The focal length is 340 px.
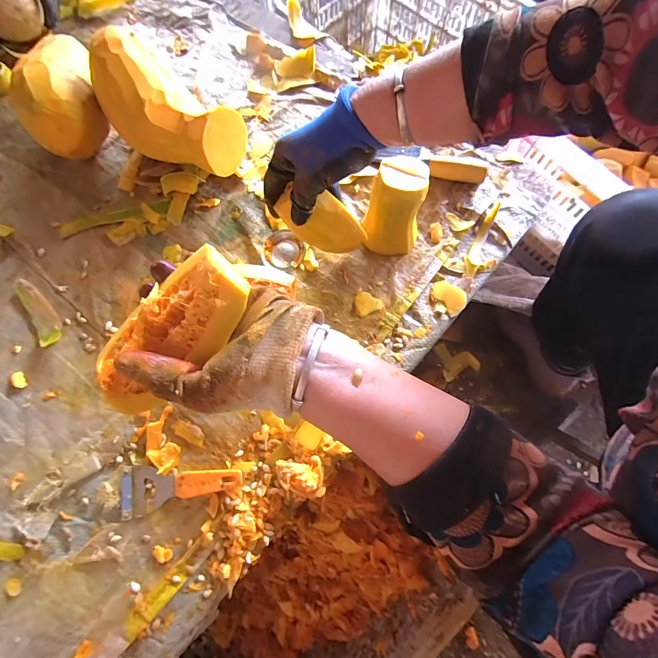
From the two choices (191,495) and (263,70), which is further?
(263,70)

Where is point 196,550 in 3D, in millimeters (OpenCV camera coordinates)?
(-149, 250, 386)

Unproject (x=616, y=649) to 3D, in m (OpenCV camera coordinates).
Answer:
(0.125, 0.139, 0.149)

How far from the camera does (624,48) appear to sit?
207mm

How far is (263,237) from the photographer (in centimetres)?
50.6

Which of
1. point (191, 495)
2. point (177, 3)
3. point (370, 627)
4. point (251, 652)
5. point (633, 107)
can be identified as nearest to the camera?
point (633, 107)

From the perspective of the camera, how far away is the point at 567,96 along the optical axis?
0.23 meters

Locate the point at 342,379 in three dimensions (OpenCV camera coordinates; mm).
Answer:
(9, 32, 214)

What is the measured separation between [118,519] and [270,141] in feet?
1.89

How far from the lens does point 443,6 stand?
0.79m

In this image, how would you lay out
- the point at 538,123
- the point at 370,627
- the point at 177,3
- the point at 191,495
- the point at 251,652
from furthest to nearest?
the point at 177,3 → the point at 251,652 → the point at 370,627 → the point at 191,495 → the point at 538,123

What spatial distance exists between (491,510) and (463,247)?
38.0 centimetres

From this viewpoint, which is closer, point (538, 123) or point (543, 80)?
point (543, 80)

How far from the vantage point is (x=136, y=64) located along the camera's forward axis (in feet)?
1.51

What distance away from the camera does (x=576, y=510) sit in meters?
0.21

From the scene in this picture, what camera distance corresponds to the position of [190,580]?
0.38 meters

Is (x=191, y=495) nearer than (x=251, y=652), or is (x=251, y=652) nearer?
(x=191, y=495)

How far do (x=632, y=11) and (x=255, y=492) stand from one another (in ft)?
1.65

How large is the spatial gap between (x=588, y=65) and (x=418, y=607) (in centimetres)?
58.6

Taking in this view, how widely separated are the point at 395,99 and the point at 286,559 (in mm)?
603

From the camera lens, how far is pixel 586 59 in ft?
0.71

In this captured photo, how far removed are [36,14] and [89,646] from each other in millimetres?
949

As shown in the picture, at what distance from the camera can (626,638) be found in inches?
5.82
